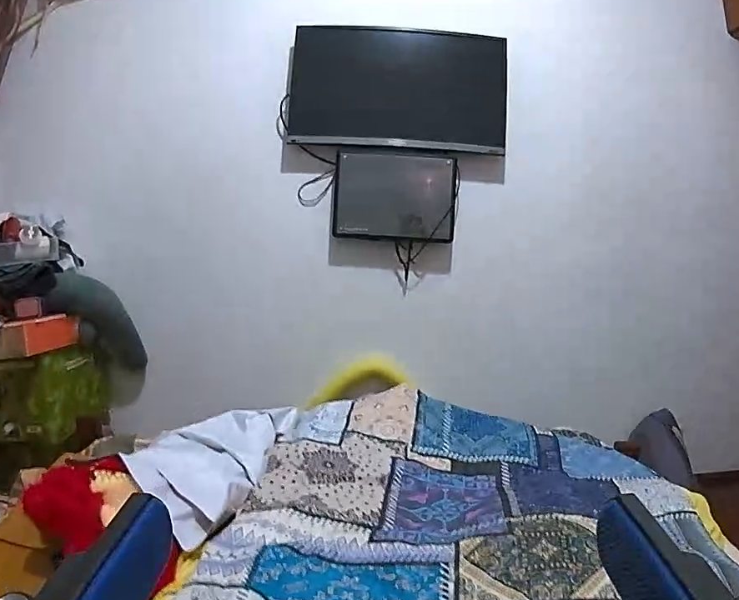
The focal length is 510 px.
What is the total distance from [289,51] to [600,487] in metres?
1.694

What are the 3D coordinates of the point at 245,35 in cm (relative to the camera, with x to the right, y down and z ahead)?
(-46.2, -100.2, 170.1)

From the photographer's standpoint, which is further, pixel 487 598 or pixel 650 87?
pixel 650 87

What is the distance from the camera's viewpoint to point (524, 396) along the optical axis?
6.045ft

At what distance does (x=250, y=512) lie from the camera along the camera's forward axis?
0.739m

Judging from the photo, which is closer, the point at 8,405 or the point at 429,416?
the point at 429,416

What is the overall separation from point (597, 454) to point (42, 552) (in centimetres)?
106.1

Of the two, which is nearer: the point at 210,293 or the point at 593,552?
the point at 593,552

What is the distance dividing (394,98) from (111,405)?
1.577 metres

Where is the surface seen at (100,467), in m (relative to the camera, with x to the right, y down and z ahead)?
(-0.423, 0.251, 0.688)

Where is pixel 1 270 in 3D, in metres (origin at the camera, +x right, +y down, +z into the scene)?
(-1.239, -0.135, 1.401)

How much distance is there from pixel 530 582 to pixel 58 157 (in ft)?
6.915

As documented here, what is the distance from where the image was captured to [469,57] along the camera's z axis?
1649 millimetres

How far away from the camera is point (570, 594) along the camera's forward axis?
1.697ft

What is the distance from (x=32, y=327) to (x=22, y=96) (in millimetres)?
1179

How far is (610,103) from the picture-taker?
1.718 m

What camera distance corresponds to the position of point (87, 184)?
5.747ft

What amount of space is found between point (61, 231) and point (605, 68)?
218.1 cm

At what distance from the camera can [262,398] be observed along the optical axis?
6.051 ft

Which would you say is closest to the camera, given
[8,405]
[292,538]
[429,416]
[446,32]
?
[292,538]

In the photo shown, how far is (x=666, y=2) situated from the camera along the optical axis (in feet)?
5.459

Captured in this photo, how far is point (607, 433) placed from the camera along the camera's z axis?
1857 mm

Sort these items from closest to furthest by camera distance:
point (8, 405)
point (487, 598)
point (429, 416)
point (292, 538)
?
point (487, 598)
point (292, 538)
point (429, 416)
point (8, 405)
